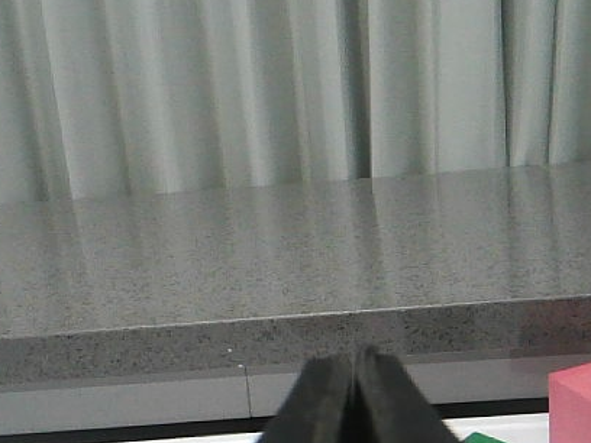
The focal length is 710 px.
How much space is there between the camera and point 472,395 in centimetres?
55.2

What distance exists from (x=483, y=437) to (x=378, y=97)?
771mm

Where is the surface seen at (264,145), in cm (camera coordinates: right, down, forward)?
(-5.0, -12.4, 116.7)

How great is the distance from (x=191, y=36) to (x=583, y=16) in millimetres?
612

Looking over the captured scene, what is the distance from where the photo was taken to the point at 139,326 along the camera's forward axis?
55.6 cm

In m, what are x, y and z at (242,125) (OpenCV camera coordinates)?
(-0.086, -0.158, 1.181)

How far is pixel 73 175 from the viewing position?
119.8cm

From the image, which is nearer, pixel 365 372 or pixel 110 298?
pixel 365 372

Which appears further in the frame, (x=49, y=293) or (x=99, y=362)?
(x=49, y=293)

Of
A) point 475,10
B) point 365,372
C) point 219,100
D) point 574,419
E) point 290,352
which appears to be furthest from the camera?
point 219,100

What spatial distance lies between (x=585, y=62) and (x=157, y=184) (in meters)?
0.72

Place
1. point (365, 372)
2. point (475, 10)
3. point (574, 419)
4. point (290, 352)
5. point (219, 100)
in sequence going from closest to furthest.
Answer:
1. point (365, 372)
2. point (574, 419)
3. point (290, 352)
4. point (475, 10)
5. point (219, 100)

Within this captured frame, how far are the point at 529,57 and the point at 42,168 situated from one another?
81.7 cm

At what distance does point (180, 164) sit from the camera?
3.889ft

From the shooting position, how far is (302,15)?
113.8 centimetres

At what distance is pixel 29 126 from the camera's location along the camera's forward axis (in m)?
1.22

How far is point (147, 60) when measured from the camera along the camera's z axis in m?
1.15

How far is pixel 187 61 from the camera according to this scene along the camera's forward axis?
117.0 cm

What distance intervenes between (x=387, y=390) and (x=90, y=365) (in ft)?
1.64

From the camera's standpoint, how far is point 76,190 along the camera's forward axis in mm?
1203

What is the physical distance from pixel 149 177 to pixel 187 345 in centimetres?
69.9

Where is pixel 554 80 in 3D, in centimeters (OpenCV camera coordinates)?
(40.7, -22.3, 110.2)
